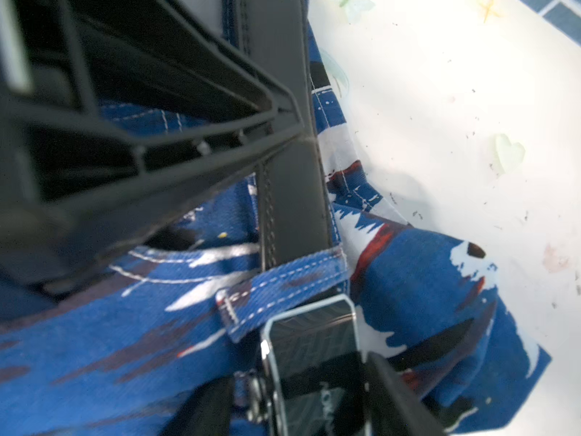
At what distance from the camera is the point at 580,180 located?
23.9 centimetres

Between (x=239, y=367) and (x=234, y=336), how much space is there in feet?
0.043

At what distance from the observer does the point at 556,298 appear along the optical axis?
0.708 feet

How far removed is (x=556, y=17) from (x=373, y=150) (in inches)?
10.14

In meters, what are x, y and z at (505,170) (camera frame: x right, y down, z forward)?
(0.200, -0.041, 0.227)

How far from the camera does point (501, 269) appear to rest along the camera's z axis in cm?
21.1

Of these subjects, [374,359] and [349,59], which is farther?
[349,59]

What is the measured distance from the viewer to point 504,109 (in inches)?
9.30

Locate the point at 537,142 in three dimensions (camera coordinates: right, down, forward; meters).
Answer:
(0.240, -0.068, 0.237)

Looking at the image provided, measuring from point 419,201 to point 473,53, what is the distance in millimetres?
155

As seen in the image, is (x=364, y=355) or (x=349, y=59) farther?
(x=349, y=59)

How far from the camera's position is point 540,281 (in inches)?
8.49

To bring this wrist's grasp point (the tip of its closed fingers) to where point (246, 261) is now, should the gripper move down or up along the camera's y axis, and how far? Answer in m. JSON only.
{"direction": "up", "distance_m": 0.038}

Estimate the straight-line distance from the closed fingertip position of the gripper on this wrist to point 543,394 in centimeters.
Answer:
25.3

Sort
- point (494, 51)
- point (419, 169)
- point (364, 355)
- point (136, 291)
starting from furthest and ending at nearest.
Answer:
1. point (494, 51)
2. point (419, 169)
3. point (364, 355)
4. point (136, 291)

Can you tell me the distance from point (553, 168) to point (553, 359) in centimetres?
16.4

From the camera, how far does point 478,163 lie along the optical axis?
0.223 m

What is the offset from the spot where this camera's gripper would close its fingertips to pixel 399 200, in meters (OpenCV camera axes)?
(0.090, -0.067, 0.111)

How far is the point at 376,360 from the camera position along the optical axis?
0.086 metres

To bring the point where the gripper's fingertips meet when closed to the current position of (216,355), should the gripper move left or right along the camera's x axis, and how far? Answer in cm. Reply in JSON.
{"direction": "left", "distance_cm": 2.7}

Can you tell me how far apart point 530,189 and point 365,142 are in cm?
16.6

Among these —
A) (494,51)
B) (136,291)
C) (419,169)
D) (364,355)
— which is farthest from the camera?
(494,51)

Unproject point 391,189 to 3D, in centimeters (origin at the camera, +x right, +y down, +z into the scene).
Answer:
(8.5, -2.2, 20.5)

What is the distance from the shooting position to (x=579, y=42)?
264mm

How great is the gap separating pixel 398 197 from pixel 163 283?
0.605 feet

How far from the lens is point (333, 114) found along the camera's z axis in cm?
19.1

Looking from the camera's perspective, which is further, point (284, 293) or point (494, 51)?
point (494, 51)
